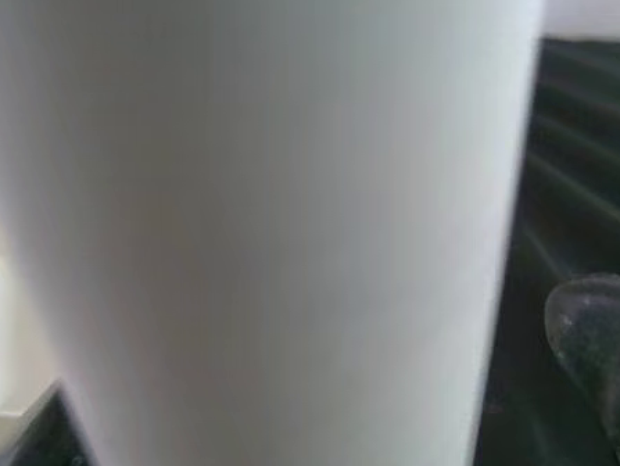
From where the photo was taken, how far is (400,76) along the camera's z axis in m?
0.06

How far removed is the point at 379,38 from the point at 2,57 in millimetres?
34

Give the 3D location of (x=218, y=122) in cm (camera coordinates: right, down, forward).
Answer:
(-0.7, -0.8, 4.4)

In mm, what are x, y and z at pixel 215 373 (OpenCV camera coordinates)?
(-9, 13, 53)

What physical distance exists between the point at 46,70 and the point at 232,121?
0.64 inches

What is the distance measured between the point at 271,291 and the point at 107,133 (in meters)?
0.02

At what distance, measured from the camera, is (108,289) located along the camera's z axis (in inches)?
2.12

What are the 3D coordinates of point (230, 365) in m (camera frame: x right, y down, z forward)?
(-0.007, 0.012, 0.051)

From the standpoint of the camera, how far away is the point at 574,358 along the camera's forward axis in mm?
80

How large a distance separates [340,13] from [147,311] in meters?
0.03

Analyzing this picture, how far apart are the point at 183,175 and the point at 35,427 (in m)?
0.04

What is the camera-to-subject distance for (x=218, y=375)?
5.3 centimetres

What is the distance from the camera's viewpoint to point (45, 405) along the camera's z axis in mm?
69

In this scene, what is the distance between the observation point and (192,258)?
1.85 inches

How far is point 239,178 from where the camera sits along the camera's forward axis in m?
0.04

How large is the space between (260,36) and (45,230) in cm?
2.8

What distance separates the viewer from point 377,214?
0.174ft

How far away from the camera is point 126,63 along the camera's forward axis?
4.3 centimetres
